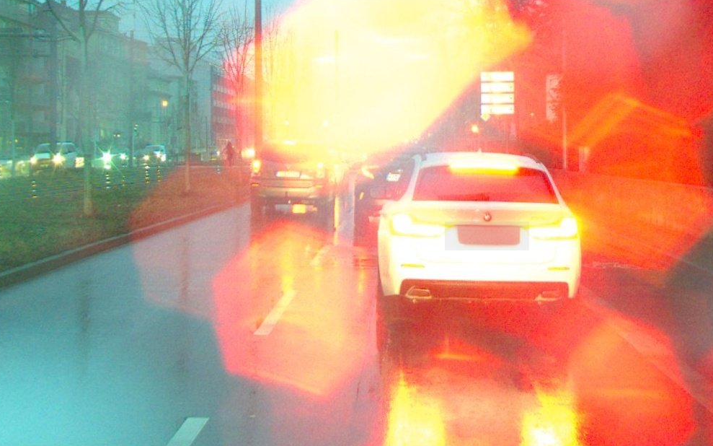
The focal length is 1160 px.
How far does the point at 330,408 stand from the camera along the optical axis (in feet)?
31.5

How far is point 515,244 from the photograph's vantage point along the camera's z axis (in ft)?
31.9

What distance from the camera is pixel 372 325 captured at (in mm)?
9707

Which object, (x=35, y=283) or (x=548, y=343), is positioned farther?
(x=35, y=283)

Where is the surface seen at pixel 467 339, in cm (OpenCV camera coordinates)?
(92, 91, 966)

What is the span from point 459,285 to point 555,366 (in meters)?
1.01

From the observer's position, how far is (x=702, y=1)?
24866 millimetres

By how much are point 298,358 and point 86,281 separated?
4.49 metres

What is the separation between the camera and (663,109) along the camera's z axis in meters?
25.3

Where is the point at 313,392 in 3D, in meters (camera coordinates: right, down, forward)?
(-0.34, 1.29, 9.54)

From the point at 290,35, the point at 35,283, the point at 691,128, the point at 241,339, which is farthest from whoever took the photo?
the point at 290,35

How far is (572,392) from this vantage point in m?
9.65

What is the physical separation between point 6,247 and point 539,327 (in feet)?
29.0

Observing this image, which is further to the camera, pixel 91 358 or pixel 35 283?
pixel 35 283

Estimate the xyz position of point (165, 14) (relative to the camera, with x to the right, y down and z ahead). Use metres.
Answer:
(-5.12, -5.32, 31.27)

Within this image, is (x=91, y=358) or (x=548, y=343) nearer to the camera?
(x=91, y=358)

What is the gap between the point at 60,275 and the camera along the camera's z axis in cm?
1368

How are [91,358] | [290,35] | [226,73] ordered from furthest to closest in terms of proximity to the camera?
[290,35], [226,73], [91,358]

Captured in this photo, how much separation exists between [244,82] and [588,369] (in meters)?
32.8

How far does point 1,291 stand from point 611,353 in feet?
20.6

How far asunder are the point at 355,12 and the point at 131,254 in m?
47.2

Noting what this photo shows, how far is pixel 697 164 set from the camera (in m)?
24.7

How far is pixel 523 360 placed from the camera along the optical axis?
967cm
